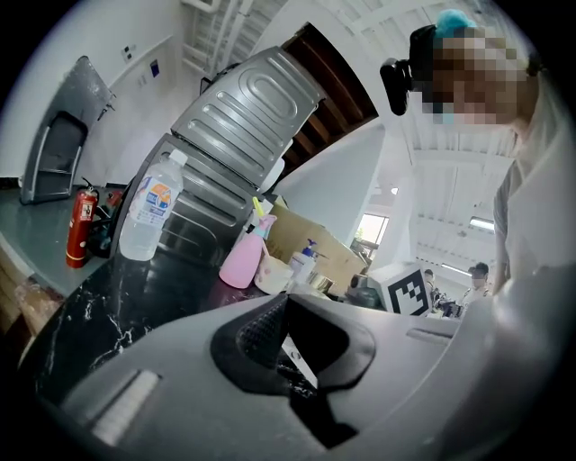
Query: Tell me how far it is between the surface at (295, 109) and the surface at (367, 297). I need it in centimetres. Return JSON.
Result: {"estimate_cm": 89.7}
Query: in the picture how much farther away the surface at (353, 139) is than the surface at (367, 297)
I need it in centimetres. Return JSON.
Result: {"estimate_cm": 138.6}
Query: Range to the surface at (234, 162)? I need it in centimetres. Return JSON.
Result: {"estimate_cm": 54.3}
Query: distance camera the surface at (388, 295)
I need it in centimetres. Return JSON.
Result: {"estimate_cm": 11.5}
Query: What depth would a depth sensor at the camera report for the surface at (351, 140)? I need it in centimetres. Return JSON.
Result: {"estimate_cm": 154.6}
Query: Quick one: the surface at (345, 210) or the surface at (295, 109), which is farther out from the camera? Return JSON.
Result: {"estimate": "surface at (345, 210)"}
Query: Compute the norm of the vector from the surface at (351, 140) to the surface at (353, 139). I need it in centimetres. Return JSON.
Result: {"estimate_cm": 2.8}
